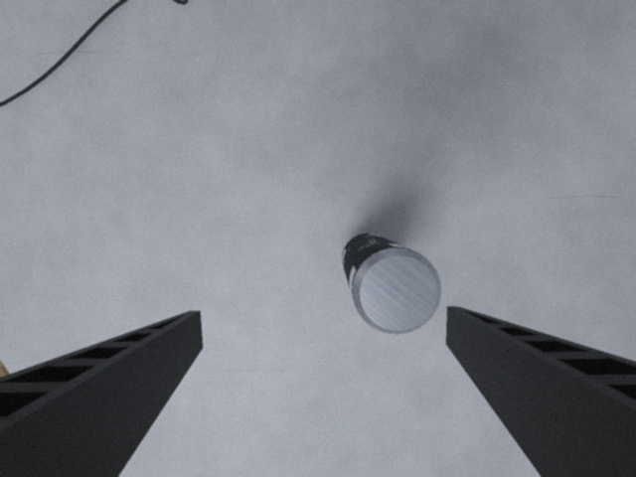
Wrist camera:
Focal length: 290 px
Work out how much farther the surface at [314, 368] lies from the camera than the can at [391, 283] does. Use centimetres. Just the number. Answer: 14.6
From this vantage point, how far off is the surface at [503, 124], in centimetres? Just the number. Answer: 28.7
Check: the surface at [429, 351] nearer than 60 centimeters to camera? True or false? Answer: true
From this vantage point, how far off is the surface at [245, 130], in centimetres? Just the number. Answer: 29.5
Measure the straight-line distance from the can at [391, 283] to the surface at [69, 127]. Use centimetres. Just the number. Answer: 35.8
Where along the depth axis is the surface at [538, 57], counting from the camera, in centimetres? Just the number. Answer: 28.1
